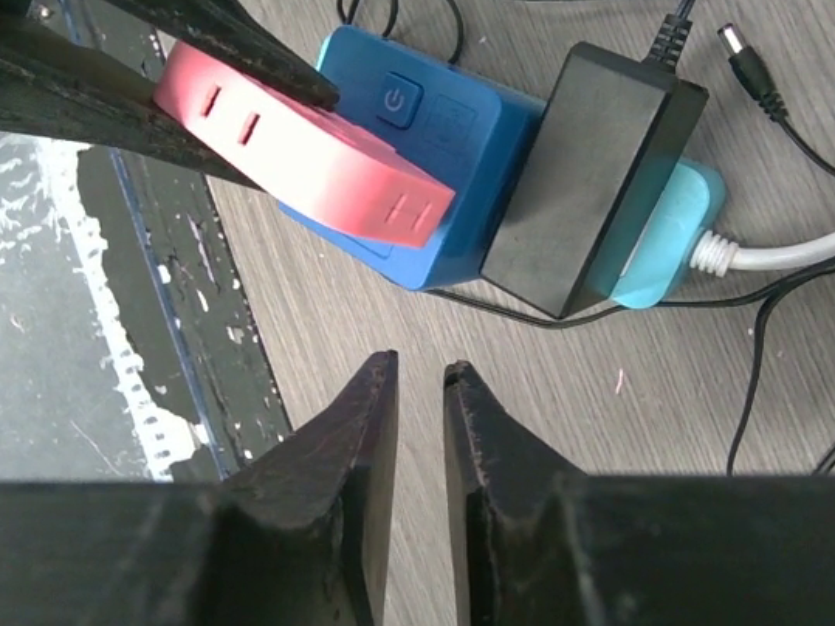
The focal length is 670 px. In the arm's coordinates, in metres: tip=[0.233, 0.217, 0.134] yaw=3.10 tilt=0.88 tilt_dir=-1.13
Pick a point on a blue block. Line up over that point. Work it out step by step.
Blue block: pixel (456, 121)
Going straight down, the gripper lands at: (583, 302)
Error right in the image ≈ -0.009 m
Error up in the image ≈ 0.059 m
Image right, in the arm's axes = (cos(yaw), sin(yaw)) = (cos(3.10), sin(3.10)) = (-0.999, 0.042)
Image up, in the arm's axes = (-sin(yaw), cos(yaw)) = (-0.042, -0.999)
Move = error right × image right + error up × image up = -0.009 × (-0.999, 0.042) + 0.059 × (-0.042, -0.999) = (0.007, -0.059) m
Target = tip + move = (0.233, 0.217) + (0.007, -0.059) = (0.240, 0.158) m
Distance to move = √(0.007² + (-0.059)²) = 0.059 m
Lined up before the move (within 0.02 m)? 0.059 ≥ 0.02, so no
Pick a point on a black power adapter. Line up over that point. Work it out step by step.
Black power adapter: pixel (625, 109)
Going straight down, the gripper lands at: (583, 302)
Error right in the image ≈ 0.031 m
Error up in the image ≈ 0.061 m
Image right, in the arm's axes = (cos(yaw), sin(yaw)) = (cos(3.10), sin(3.10)) = (-0.999, 0.042)
Image up, in the arm's axes = (-sin(yaw), cos(yaw)) = (-0.042, -0.999)
Move = error right × image right + error up × image up = 0.031 × (-0.999, 0.042) + 0.061 × (-0.042, -0.999) = (-0.034, -0.060) m
Target = tip + move = (0.233, 0.217) + (-0.034, -0.060) = (0.199, 0.157) m
Distance to move = √((-0.034)² + (-0.060)²) = 0.069 m
Lined up before the move (within 0.02 m)? 0.069 ≥ 0.02, so no
